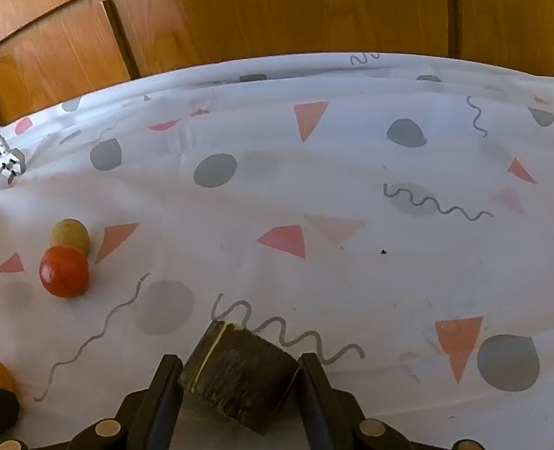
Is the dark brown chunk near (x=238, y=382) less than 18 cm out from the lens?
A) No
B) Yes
B) Yes
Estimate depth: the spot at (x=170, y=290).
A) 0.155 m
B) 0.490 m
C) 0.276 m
A) 0.155 m
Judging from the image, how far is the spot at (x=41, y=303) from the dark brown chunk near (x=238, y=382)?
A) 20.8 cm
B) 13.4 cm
B) 13.4 cm
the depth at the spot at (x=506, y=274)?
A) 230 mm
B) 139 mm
B) 139 mm
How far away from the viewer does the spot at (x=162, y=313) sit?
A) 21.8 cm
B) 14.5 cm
B) 14.5 cm
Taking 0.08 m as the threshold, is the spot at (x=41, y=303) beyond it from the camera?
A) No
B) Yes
B) Yes
